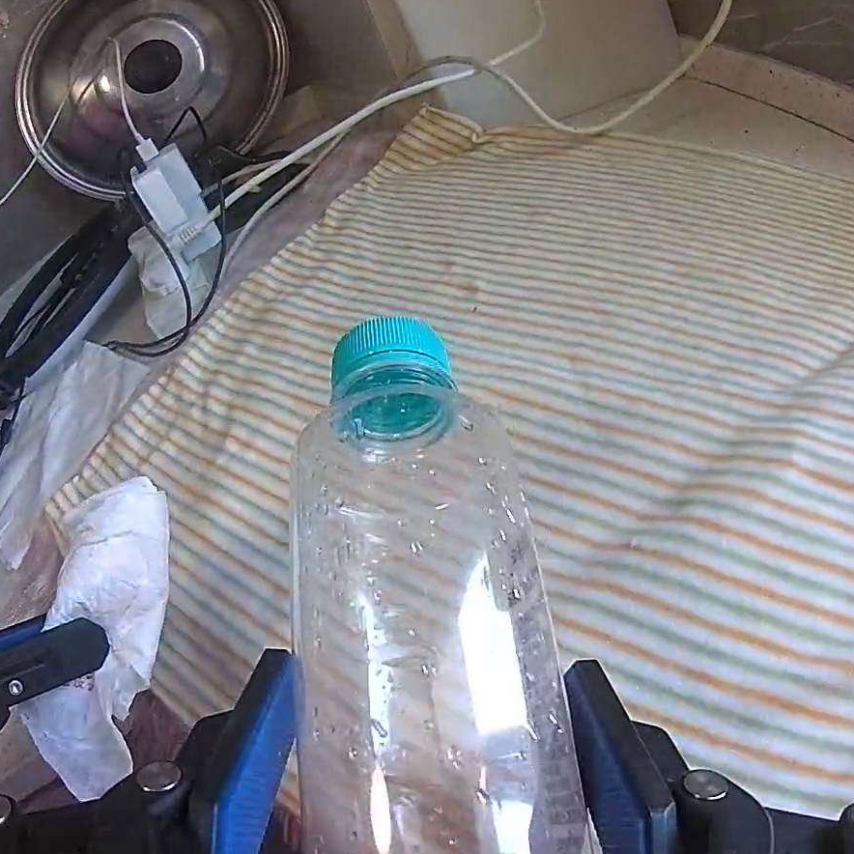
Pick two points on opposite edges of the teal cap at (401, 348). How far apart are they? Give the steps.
True size ≈ 2.8 cm
Edges: (332, 357), (444, 343)
Size in the image = √((444 − 332)² + (357 − 343)²) = 113 px
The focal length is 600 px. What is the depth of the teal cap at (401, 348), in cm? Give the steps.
Distance = focal length × true size ÷ size in the image = 600 × 2.8 ÷ 113 = 14.9 cm
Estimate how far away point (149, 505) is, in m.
0.188
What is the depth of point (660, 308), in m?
0.274
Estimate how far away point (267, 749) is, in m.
0.089
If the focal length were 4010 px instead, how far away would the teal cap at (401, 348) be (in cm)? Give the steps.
Distance = focal length × true size ÷ size in the image = 4010 × 2.8 ÷ 113 = 99.4 cm
